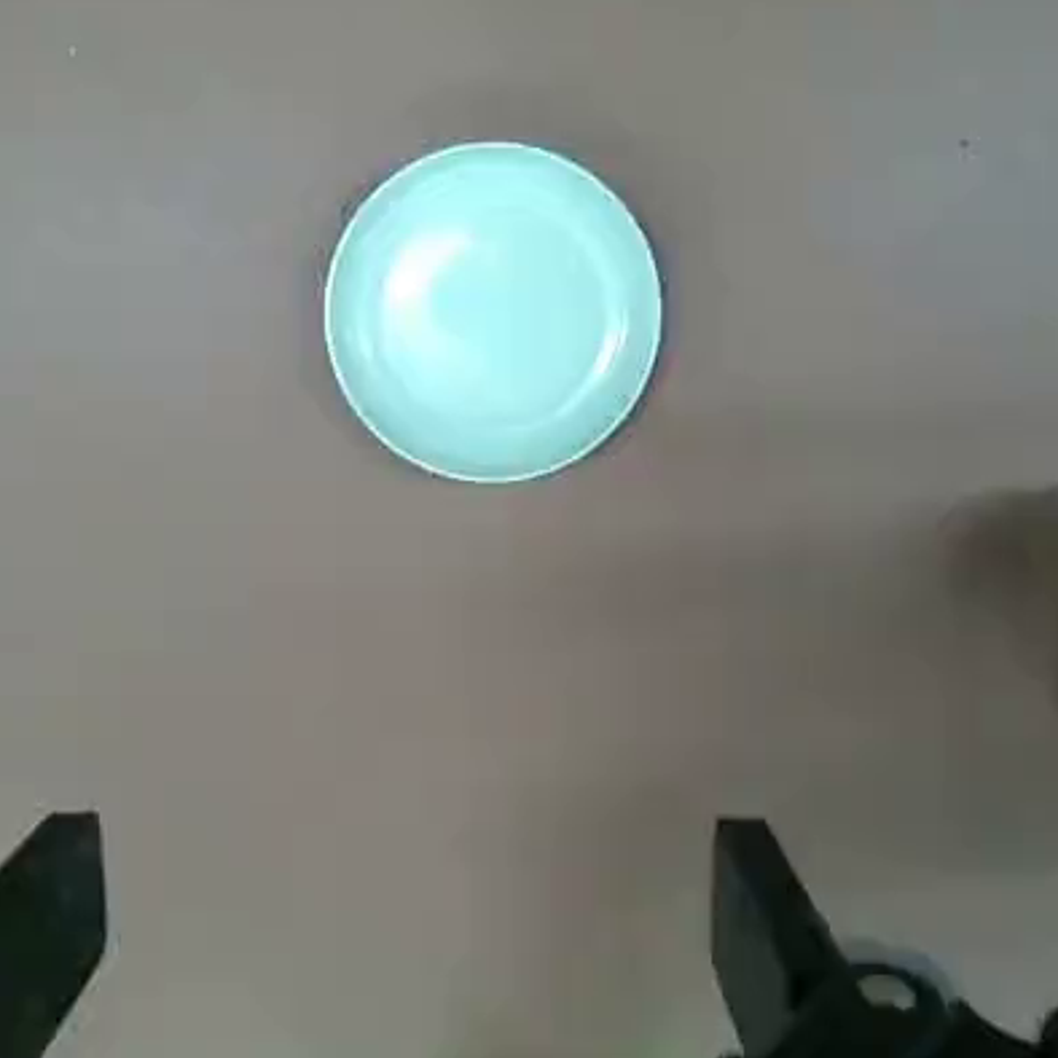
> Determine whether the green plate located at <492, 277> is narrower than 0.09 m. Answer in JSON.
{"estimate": false}
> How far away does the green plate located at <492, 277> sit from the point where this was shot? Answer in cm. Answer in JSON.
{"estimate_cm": 63.4}
